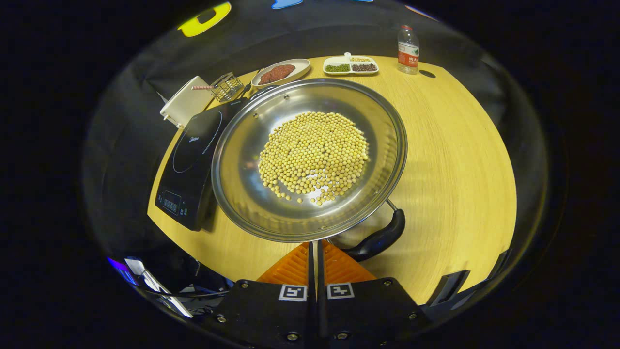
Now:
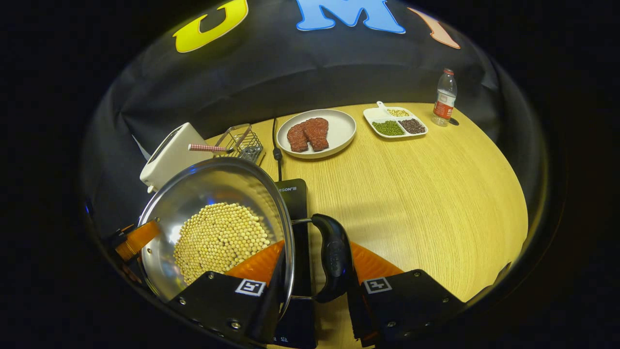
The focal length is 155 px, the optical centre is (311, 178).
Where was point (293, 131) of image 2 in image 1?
[266, 74]
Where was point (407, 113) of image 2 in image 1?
[370, 60]
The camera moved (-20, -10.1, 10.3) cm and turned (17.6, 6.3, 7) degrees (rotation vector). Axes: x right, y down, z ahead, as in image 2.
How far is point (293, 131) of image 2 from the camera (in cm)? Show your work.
Match in image 1: (266, 74)
Lens distortion: too large to triangulate
Estimated depth ≈ 39.5 cm
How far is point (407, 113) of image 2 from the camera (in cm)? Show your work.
Match in image 1: (370, 60)
Lens distortion: too large to triangulate
Estimated depth ≈ 37.5 cm
